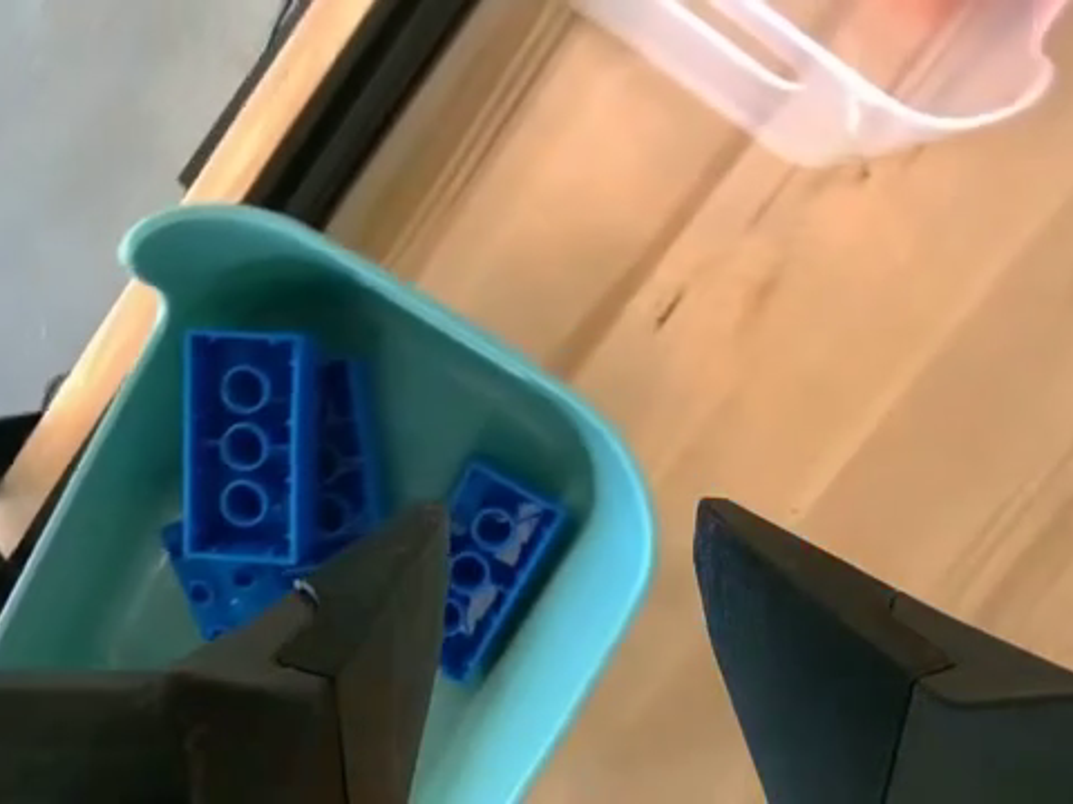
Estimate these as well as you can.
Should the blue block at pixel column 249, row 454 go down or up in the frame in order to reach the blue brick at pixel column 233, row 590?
down
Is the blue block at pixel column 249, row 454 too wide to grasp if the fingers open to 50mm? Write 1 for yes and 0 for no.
0
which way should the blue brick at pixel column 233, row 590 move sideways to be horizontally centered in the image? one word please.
right
